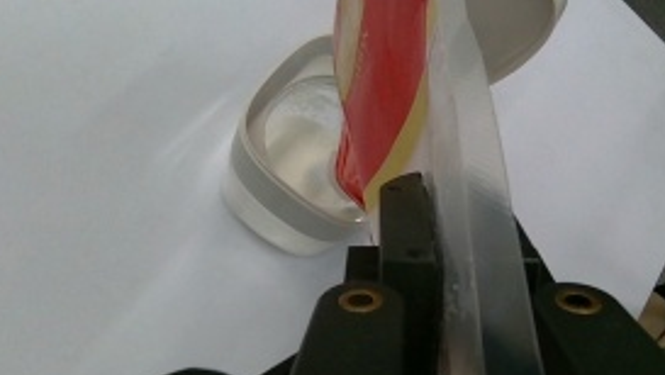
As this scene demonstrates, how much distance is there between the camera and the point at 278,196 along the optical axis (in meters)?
0.21

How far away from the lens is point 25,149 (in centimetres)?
28.4

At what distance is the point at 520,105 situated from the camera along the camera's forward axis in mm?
371

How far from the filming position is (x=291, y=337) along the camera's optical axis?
0.29 m

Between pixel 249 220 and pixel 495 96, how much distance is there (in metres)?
0.19

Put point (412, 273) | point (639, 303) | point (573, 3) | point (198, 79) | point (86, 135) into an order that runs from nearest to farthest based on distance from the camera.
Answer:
point (412, 273) < point (86, 135) < point (198, 79) < point (639, 303) < point (573, 3)

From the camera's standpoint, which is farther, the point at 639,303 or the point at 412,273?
the point at 639,303

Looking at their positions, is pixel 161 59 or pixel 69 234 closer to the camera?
pixel 69 234

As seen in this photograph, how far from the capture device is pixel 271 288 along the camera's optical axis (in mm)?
297

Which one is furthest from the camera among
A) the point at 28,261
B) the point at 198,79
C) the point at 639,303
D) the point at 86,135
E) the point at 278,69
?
the point at 639,303

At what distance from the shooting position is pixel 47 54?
0.978 feet

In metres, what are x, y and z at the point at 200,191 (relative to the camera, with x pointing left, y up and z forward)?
(0.072, -0.002, 0.301)

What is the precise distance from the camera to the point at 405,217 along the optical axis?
0.10m

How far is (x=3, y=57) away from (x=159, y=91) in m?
0.08

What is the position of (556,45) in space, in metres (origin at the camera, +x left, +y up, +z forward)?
(-0.171, 0.109, 0.393)

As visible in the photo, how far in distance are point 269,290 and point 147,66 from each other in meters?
0.14

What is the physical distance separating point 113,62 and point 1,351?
0.517 feet

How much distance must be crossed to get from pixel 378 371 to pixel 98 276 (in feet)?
0.82

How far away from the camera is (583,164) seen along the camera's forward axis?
14.74 inches

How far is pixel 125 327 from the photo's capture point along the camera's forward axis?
27.5cm

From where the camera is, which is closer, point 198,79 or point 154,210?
point 154,210

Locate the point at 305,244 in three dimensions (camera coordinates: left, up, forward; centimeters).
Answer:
(1.4, -3.2, 29.1)

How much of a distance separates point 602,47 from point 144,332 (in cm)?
38.4
